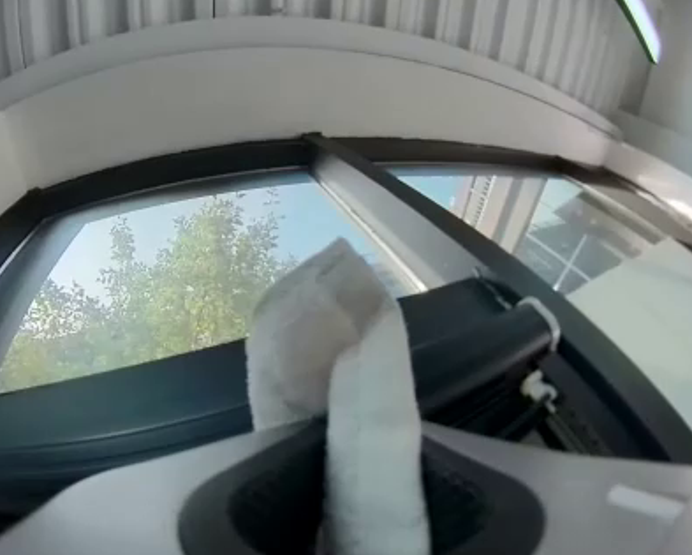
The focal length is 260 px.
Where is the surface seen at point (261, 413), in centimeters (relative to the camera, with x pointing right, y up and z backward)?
(-3.8, -6.1, -10.8)

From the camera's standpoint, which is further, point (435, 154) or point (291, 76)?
point (435, 154)

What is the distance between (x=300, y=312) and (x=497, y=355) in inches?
5.54

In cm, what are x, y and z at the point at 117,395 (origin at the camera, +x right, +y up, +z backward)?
(-15.0, -7.6, -13.3)

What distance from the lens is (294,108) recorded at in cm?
77.4

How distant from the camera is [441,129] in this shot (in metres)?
1.029

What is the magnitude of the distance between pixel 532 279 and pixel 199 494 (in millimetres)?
319

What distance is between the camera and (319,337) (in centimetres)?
10.7

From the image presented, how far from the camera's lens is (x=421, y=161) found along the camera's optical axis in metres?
1.025

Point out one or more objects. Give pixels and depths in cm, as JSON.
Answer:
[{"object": "cloth", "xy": [333, 356], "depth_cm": 10.6}]

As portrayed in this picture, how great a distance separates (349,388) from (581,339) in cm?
22.8

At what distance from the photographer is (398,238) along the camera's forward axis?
0.427m

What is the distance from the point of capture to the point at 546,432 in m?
0.163

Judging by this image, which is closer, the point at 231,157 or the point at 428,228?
the point at 428,228

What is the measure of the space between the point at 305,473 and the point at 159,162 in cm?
87.7

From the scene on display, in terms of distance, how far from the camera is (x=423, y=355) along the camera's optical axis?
16.2cm

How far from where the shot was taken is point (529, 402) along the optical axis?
170mm

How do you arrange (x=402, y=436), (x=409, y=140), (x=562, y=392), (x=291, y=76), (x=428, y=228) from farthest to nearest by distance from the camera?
(x=409, y=140) → (x=291, y=76) → (x=428, y=228) → (x=562, y=392) → (x=402, y=436)
